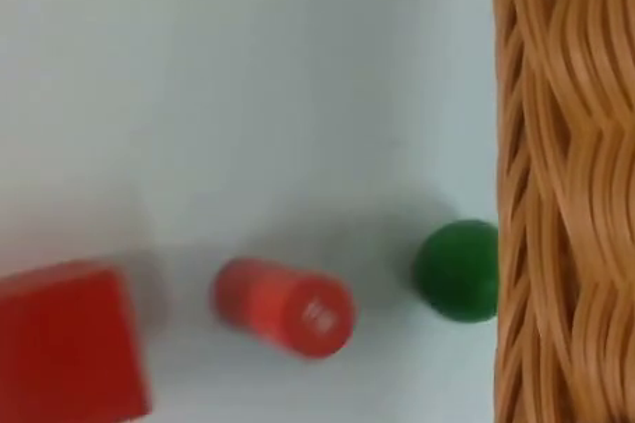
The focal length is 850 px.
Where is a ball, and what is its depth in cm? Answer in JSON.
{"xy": [458, 268], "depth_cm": 35.6}
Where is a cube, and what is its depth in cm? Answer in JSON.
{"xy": [45, 355], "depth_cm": 25.6}
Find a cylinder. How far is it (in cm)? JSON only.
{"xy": [282, 306], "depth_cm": 27.8}
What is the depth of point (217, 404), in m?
0.343
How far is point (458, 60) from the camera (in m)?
0.393
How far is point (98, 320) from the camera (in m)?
0.263
